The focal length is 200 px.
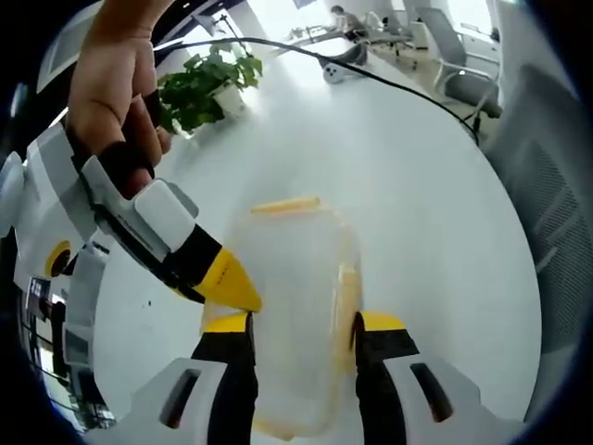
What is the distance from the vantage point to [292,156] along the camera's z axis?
0.31 m

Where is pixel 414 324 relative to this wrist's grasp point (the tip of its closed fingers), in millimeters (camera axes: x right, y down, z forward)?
(102, 38, 11)

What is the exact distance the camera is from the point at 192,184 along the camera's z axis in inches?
16.42

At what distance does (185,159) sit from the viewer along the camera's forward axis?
21.39 inches

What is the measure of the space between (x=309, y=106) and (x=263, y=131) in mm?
122

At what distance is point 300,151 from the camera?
1.031ft

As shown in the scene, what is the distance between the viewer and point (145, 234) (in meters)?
0.06

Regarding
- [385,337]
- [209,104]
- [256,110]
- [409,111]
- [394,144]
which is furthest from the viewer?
[256,110]

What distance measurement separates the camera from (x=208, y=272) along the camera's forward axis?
3.22 inches

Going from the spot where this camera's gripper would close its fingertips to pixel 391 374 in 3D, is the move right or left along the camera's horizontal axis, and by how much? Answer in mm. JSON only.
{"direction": "right", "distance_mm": 34}

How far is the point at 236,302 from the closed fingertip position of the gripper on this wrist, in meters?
0.04

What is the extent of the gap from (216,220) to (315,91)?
0.42 meters

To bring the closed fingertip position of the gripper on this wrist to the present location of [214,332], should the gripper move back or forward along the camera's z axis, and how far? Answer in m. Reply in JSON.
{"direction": "back", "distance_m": 0.046}

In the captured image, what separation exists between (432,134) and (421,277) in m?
0.22

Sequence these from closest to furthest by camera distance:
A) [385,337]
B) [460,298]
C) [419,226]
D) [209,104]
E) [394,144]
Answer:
[385,337]
[460,298]
[419,226]
[394,144]
[209,104]

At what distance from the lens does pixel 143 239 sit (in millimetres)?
65

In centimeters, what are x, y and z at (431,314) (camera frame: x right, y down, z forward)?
(11.5, 8.2, 13.3)

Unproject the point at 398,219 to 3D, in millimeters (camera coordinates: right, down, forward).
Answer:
(104, -4, 192)

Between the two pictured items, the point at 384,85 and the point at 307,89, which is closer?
the point at 384,85

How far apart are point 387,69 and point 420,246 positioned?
548mm

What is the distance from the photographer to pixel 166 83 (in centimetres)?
37.9

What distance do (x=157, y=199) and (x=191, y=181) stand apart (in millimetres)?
432

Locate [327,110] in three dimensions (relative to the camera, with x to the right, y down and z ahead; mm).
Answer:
(54, -233, 360)

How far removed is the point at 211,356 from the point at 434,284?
0.593ft

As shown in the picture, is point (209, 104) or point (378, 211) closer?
point (378, 211)

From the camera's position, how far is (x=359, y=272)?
0.18 m

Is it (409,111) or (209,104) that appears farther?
(209,104)
